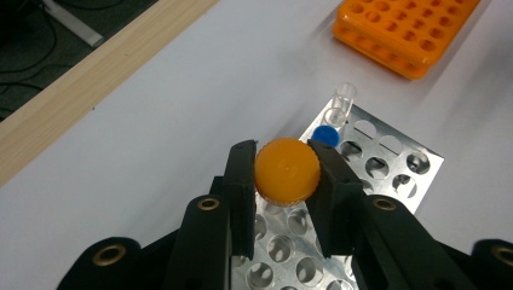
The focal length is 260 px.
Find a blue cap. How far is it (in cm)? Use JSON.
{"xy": [324, 134], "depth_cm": 16.1}
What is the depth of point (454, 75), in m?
0.32
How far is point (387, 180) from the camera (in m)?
0.20
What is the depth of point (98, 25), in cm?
129.8
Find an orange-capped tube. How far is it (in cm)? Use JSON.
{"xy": [287, 166], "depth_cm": 8.7}
